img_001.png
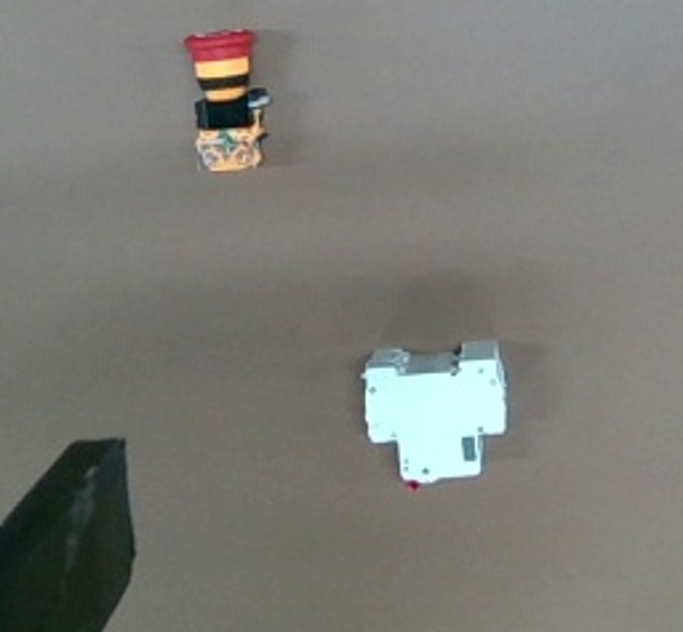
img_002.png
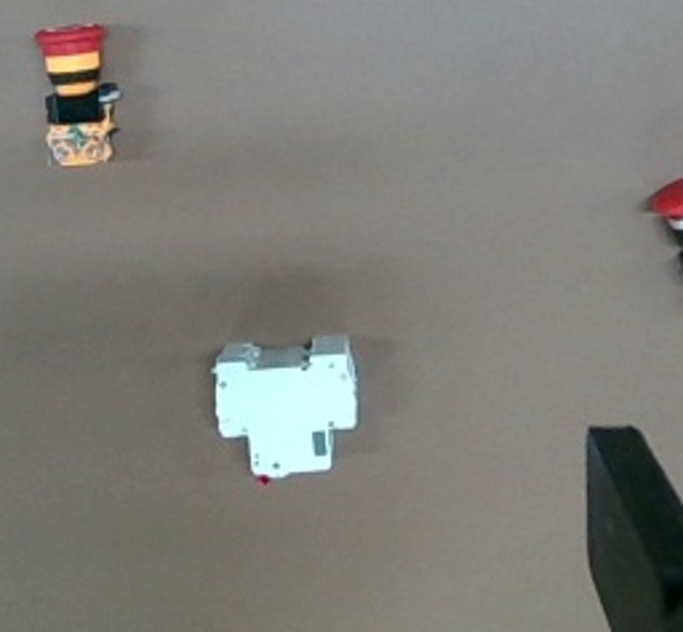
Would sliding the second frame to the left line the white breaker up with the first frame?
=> no
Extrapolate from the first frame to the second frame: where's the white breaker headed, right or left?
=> left
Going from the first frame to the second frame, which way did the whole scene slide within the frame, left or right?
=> left
